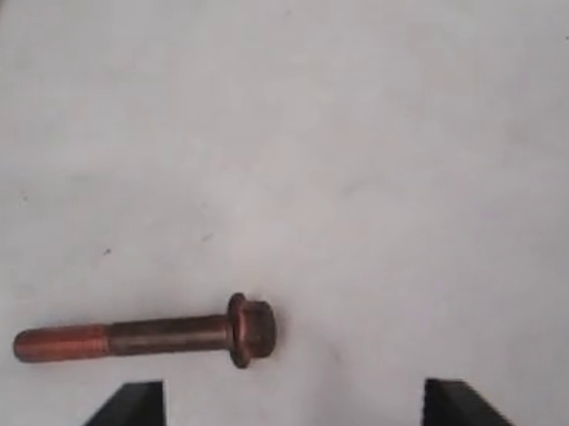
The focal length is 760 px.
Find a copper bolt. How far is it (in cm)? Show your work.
Location: (146, 336)
Opposite edges: (67, 326), (277, 332)
Span in the image = √((277 - 67)² + (332 - 326)²) = 210 px
Actual span ≈ 6.2 cm
Distance = focal length × actual span / span in the image = 760 × 6.2 / 210 = 22.4 cm
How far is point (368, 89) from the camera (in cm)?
24.1
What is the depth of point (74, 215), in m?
0.242
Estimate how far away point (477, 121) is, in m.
0.234
